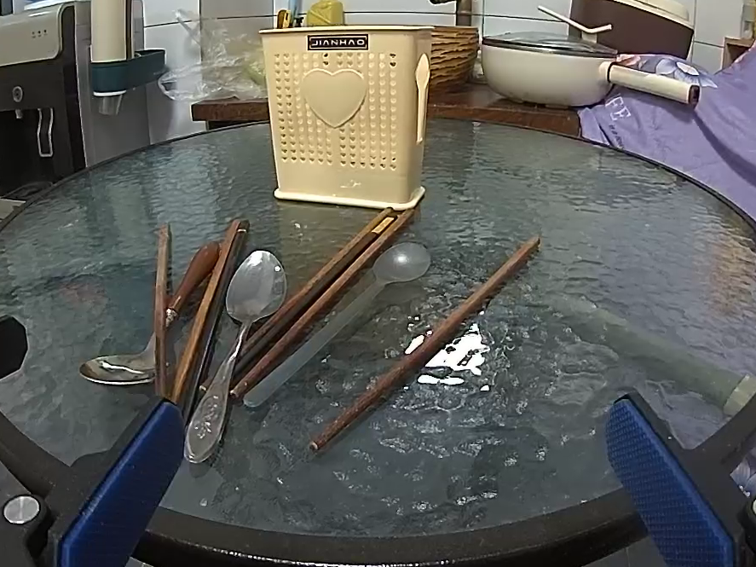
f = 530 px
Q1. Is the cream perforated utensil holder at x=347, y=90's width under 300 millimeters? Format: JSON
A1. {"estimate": true}

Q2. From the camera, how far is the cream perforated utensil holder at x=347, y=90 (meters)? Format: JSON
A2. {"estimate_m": 0.418}

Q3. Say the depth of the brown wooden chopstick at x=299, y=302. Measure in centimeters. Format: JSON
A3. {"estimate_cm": 30.3}

